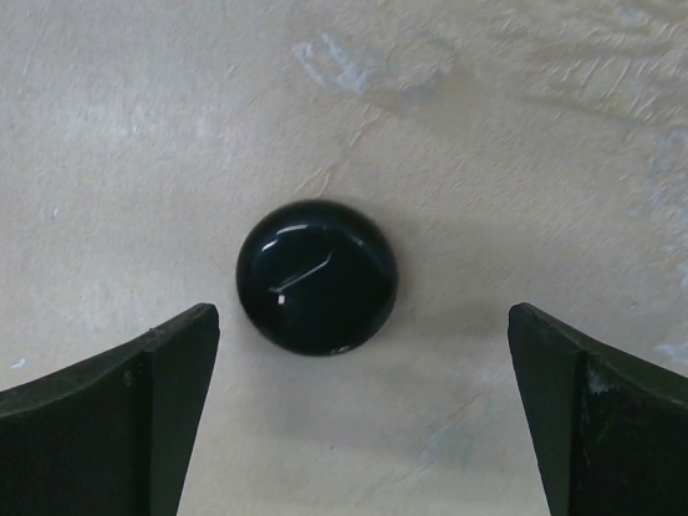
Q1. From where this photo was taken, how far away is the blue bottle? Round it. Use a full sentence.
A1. I don't see the blue bottle anywhere in the frame.

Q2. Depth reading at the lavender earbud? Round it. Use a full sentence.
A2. I can't tell, because I don't see any lavender earbud.

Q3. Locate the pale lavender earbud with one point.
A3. I don't see a pale lavender earbud.

